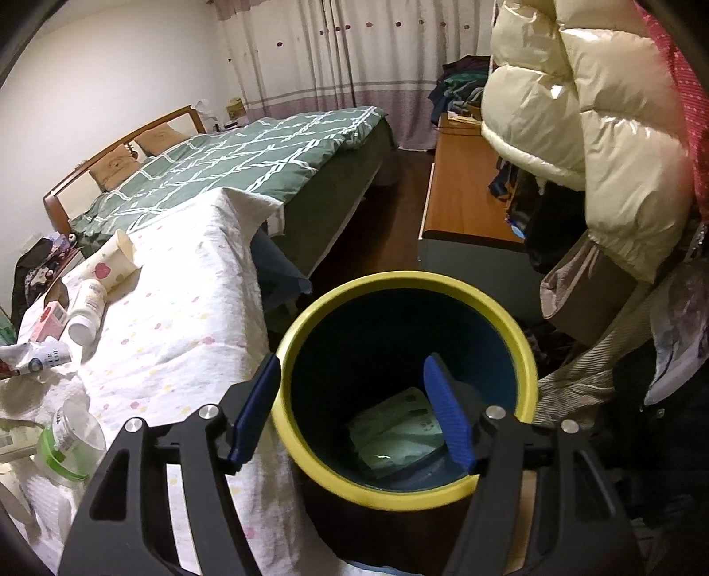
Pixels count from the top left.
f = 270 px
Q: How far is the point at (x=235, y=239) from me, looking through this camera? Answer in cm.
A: Around 35.0 centimetres
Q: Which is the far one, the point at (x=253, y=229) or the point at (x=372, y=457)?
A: The point at (x=253, y=229)
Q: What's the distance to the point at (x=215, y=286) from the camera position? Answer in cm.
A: Around 24.4 centimetres
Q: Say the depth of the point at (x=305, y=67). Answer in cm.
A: Around 218.5 centimetres
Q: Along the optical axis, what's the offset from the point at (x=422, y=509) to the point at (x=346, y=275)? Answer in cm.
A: Around 124.4 centimetres
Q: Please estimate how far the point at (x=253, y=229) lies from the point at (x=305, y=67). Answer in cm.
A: Around 291.5 centimetres
